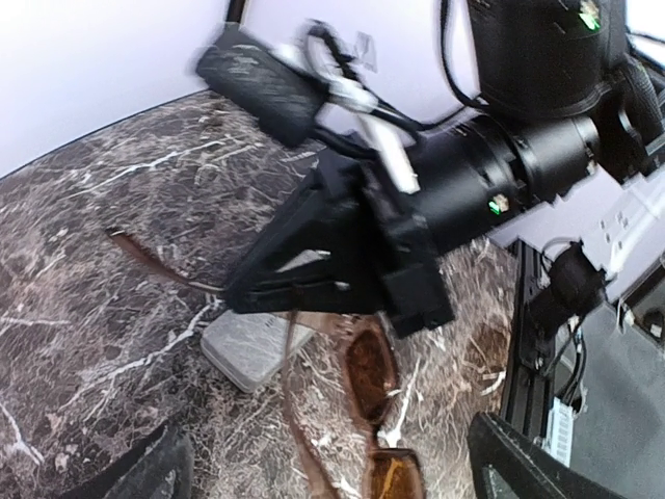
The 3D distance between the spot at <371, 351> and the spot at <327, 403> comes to 3.1 inches.
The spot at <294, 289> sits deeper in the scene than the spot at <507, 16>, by 3.7 inches.
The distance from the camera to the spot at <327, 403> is 12.1 inches.
